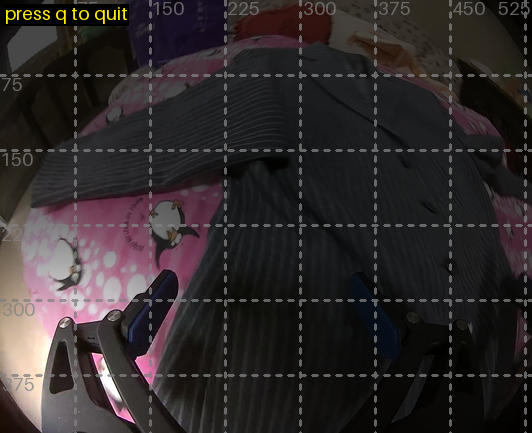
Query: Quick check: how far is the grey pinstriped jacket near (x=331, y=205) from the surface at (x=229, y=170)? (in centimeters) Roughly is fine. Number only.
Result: 9
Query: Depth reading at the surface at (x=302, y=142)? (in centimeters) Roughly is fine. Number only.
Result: 20
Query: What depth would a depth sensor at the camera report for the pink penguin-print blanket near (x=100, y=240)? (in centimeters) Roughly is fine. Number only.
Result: 14
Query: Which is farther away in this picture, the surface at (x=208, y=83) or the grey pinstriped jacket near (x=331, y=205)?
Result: surface at (x=208, y=83)
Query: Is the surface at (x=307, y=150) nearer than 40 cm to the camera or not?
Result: Yes.
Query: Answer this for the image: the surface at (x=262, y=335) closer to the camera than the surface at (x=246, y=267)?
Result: Yes.
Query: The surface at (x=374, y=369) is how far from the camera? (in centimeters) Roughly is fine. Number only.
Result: 9
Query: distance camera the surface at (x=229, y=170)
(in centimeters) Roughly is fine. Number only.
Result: 18
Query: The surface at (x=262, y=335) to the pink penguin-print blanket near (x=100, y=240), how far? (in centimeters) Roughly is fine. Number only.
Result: 16
